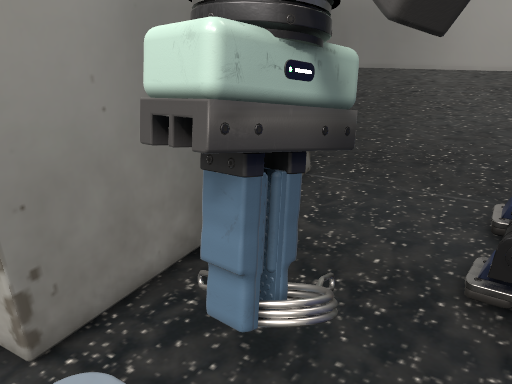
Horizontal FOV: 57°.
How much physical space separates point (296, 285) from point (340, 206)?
563mm

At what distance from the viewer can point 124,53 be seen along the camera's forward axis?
53.1cm

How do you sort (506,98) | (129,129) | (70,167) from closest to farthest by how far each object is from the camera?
(70,167)
(129,129)
(506,98)

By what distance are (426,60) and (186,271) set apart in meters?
1.945

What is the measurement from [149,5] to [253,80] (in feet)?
1.405

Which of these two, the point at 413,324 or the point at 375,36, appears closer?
the point at 413,324

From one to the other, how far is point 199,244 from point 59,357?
0.853ft

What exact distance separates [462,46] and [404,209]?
162.5cm

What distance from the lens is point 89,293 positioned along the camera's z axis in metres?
0.544

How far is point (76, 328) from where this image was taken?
0.537 meters

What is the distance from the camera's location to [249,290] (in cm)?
21.3

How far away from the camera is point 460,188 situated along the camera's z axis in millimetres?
868

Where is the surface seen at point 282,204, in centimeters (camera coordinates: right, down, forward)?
(1.2, 0.6, 22.0)

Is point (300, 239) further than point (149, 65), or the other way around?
point (300, 239)

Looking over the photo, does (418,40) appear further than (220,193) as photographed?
Yes

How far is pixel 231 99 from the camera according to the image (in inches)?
7.00

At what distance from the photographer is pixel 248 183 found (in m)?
0.201

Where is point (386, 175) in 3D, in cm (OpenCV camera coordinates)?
(26.6, -3.4, 95.2)

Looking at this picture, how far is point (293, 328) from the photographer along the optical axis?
525mm

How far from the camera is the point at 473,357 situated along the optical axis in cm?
46.9

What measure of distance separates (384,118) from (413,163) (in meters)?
0.412

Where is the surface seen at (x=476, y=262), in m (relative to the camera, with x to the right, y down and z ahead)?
(0.277, 0.089, 0.587)

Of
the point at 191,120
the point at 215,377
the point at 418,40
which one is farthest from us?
the point at 418,40
